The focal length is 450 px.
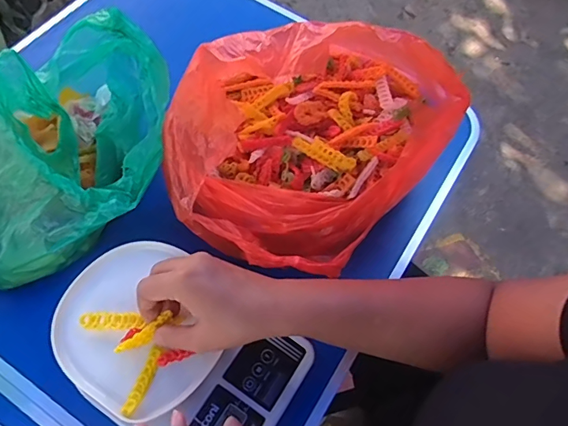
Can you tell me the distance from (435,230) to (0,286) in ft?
3.59

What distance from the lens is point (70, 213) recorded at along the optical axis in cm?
45.7

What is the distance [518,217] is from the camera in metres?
1.31

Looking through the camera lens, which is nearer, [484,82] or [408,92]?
[408,92]

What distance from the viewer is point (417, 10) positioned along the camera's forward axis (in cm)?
164.8

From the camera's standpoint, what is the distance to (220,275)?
1.217 feet

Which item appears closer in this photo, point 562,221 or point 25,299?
point 25,299

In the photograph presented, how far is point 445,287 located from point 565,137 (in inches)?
51.93

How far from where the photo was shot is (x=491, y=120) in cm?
143.4

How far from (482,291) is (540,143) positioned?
1244 millimetres

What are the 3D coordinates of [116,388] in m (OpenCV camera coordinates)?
(-0.149, 0.156, 0.400)

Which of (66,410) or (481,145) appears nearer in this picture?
(66,410)

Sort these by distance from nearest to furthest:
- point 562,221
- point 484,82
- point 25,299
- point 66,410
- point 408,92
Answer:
point 66,410 < point 25,299 < point 408,92 < point 562,221 < point 484,82

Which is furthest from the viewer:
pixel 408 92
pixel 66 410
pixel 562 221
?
pixel 562 221

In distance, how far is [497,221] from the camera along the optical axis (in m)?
1.30

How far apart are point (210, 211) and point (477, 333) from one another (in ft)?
0.90

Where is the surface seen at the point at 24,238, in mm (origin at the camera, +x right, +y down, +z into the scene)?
(-256, 25, 444)

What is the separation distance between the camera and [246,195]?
461 mm

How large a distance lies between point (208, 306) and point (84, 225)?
168 millimetres

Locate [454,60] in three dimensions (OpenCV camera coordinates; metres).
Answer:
(0.613, -0.549, 1.617)

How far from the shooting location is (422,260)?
4.049 feet

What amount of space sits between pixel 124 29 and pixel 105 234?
0.707 ft

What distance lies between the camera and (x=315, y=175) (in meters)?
0.48
